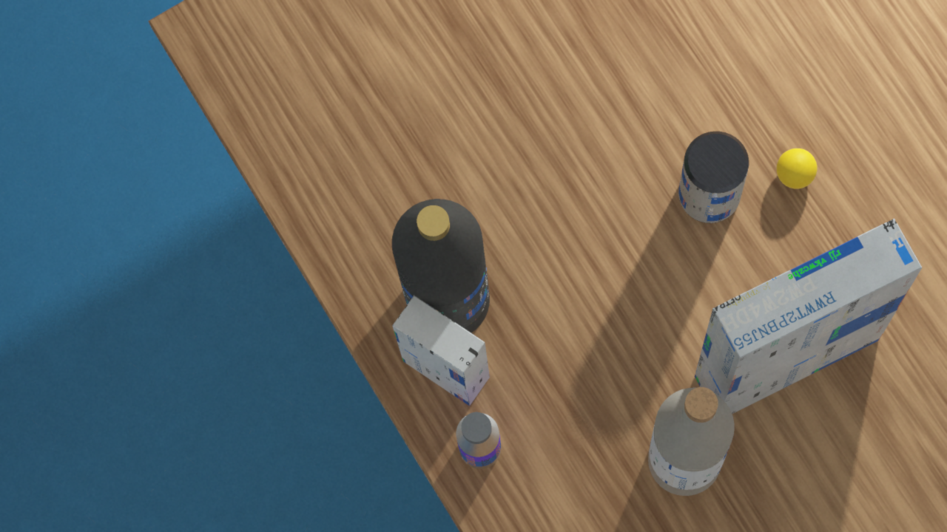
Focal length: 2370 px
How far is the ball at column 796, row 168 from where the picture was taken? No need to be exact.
2.5 meters
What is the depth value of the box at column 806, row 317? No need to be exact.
2.2 meters
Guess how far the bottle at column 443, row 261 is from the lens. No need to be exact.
2.2 meters
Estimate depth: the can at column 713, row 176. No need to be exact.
2.4 meters
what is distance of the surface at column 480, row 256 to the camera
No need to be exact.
2.3 meters
